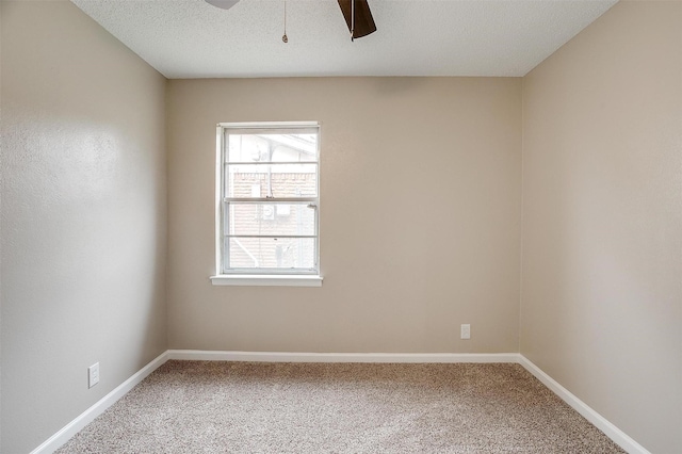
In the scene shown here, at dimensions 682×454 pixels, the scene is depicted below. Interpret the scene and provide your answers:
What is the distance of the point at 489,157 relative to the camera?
9.69 ft

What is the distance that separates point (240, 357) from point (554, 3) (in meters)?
3.29

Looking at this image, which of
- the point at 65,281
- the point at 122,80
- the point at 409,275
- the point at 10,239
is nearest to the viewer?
the point at 10,239

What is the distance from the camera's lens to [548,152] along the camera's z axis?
2596 millimetres

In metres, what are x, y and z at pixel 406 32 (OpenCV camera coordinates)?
(0.42, -1.24, 2.26)

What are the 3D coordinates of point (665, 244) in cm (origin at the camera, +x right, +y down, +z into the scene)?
(153, 8, 168)

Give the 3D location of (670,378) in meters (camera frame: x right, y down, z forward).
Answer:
(1.53, 0.71, 1.65)

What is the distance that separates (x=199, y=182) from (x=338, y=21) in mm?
1706

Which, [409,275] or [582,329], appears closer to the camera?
[582,329]

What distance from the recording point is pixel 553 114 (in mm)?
2529

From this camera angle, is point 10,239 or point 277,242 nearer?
point 10,239

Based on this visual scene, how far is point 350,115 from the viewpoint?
9.75ft

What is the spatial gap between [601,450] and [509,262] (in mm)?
1406

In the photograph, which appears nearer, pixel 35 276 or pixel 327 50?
pixel 35 276

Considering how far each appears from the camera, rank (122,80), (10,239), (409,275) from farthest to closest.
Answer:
1. (409,275)
2. (122,80)
3. (10,239)

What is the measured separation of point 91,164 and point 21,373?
46.2 inches

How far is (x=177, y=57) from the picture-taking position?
260 centimetres

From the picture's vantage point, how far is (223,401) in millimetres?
2375

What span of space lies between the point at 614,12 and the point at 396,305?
2.36 metres

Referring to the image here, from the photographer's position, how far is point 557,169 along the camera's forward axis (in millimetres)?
2480

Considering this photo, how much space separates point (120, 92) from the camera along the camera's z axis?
242 centimetres

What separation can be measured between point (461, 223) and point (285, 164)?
1.59m

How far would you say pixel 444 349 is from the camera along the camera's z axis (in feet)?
9.85
